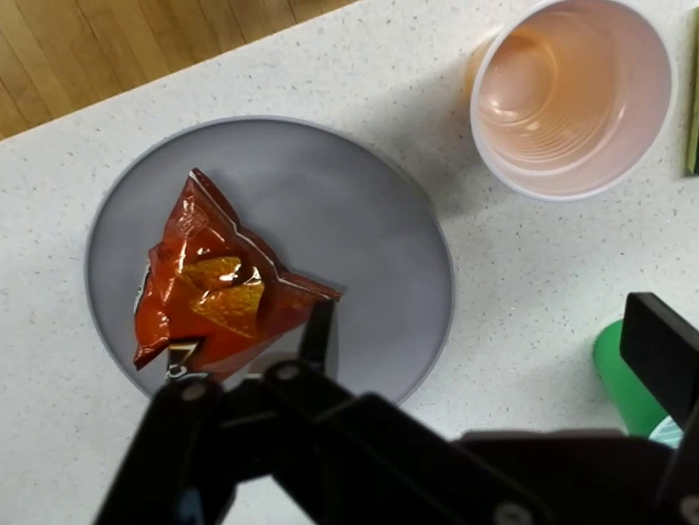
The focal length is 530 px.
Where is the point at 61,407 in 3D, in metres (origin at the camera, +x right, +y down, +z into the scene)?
(-0.236, 0.119, 0.453)

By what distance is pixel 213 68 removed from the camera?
1.125 feet

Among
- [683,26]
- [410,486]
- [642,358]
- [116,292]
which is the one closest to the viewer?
[410,486]

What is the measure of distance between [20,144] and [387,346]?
0.954ft

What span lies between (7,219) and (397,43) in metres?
0.295

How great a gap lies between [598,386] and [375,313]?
20.2cm

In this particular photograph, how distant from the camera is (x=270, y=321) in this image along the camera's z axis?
0.358 metres

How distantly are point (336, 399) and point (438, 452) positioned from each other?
0.99 inches

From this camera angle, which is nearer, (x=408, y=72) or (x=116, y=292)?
(x=408, y=72)

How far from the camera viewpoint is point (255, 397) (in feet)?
0.369

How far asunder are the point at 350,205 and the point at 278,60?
0.344 ft

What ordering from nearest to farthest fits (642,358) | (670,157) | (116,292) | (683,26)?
(642,358) < (683,26) < (670,157) < (116,292)

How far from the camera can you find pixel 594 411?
1.462 ft

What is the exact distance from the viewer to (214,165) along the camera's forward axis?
1.192 ft

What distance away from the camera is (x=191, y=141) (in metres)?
0.353

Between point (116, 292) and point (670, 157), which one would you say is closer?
point (670, 157)

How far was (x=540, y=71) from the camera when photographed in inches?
13.14

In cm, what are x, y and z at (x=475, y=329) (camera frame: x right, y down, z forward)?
(10.0, 5.3, 41.6)

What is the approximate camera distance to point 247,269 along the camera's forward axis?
1.123 feet

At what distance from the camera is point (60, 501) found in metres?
0.496

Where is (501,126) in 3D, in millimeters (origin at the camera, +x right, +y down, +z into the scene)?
(100, -89, 342)

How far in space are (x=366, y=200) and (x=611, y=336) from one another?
217 millimetres
